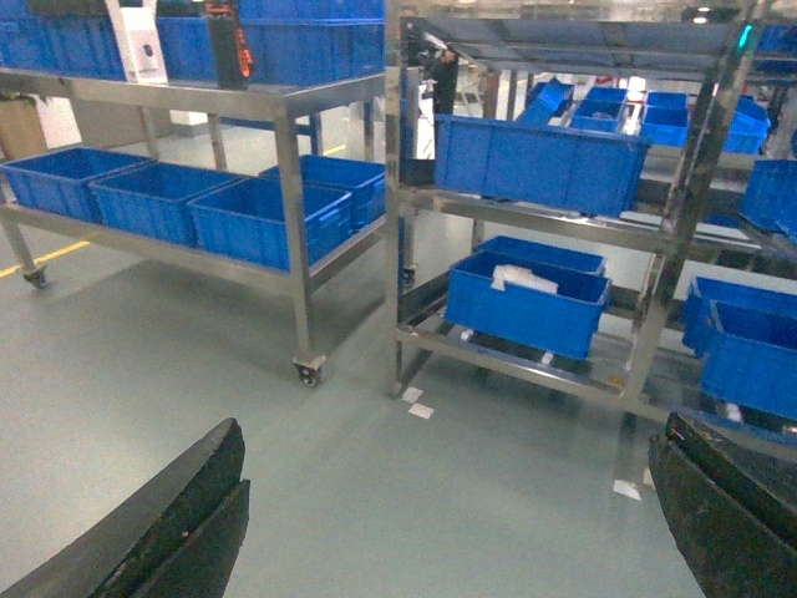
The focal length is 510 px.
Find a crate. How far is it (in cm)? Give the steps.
Position in the image: (552, 323)
Edge pixels: (449, 283), (598, 320)
Size in pixels = √((598 - 449)² + (320 - 283)²) = 154 px
True size ≈ 41.1 cm
Depth = focal length · true size / size in pixels = 510 · 41.1 / 154 = 136.1 cm
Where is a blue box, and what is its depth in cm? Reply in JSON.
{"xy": [51, 181], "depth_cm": 178.5}
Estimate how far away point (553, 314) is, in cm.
133.8
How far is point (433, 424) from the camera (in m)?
1.51
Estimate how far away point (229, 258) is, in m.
1.56
